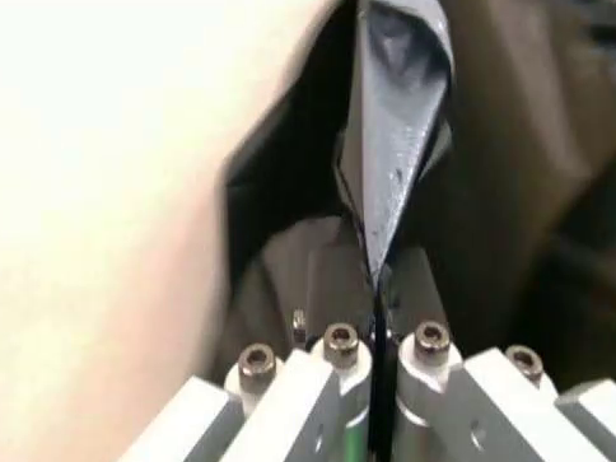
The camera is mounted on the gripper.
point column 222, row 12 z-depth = 292 millimetres
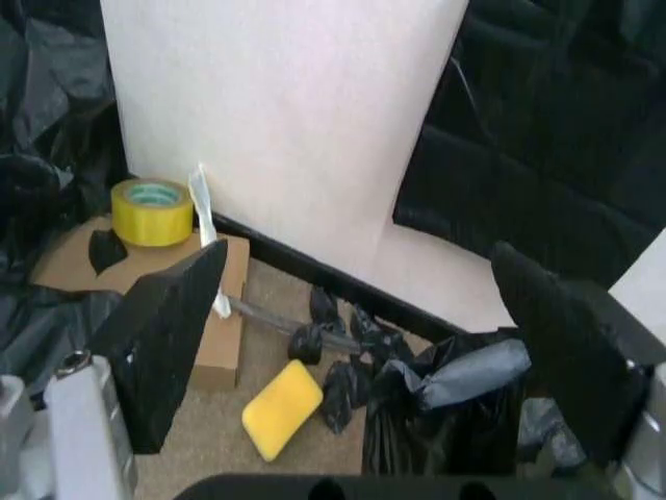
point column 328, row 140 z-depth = 496 millimetres
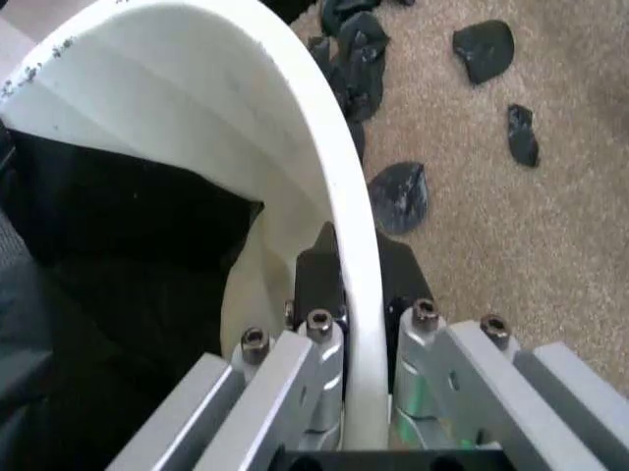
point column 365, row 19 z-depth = 417 millimetres
